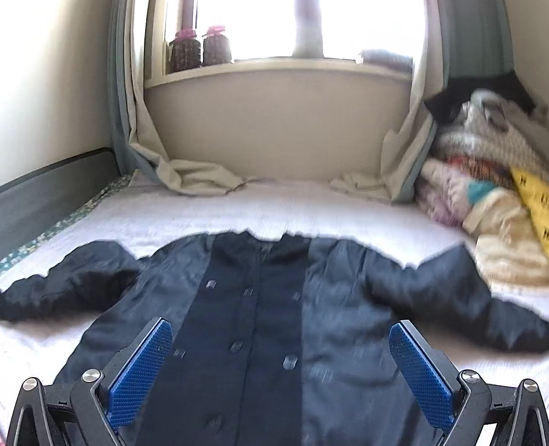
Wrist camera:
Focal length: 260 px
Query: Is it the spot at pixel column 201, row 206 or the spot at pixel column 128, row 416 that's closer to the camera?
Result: the spot at pixel column 128, row 416
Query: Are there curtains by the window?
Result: Yes, on both sides.
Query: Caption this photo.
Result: A dark garment is spread out with its sleeves open in front of a gripper.
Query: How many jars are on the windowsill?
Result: Two jars.
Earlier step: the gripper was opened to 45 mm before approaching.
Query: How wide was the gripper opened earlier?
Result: 45 mm.
